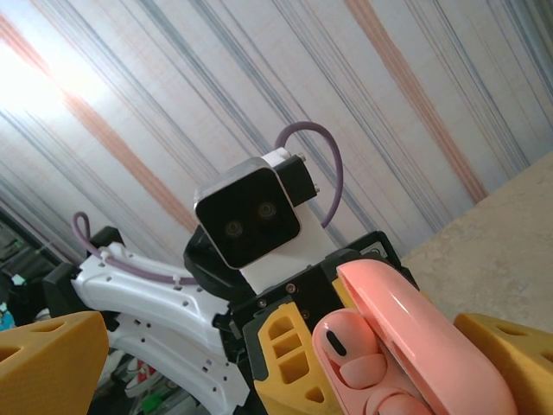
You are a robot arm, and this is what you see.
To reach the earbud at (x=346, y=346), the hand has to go right.
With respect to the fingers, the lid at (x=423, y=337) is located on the right.
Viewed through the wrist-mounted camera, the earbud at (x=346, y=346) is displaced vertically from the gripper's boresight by six millimetres down.
